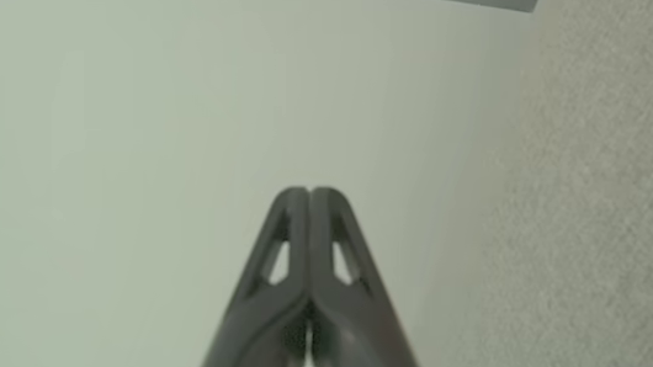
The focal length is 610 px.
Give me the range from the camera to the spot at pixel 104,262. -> It's about 91.0 centimetres away.
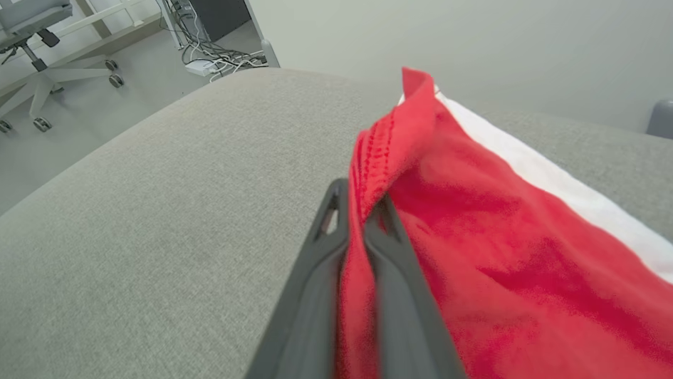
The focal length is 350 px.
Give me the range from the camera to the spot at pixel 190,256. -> It's about 26.2 centimetres away.
